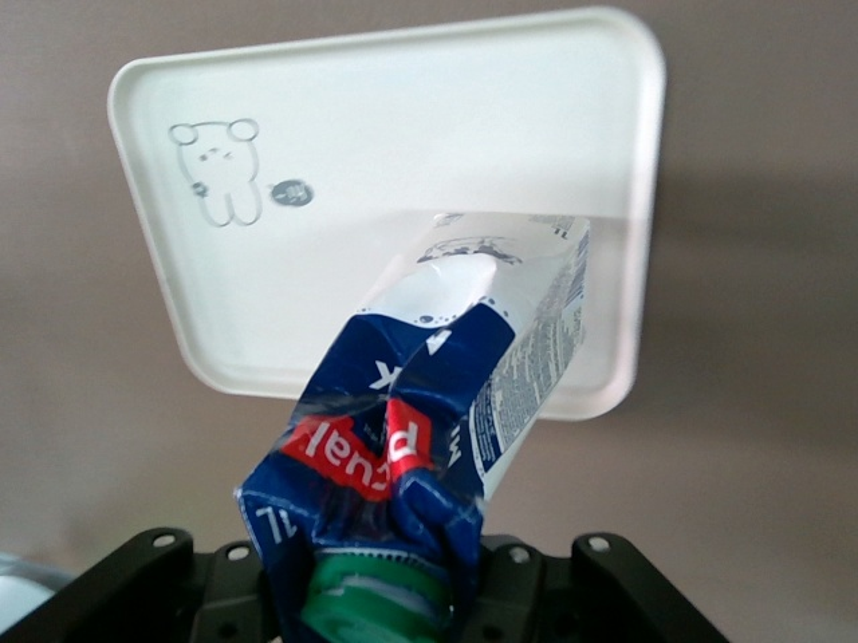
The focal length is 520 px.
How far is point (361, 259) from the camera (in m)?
0.322
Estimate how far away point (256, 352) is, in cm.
37.5
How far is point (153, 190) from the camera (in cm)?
33.5
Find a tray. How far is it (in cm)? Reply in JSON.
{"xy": [287, 164], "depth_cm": 30.6}
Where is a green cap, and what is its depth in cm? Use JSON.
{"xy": [365, 599], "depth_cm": 9.5}
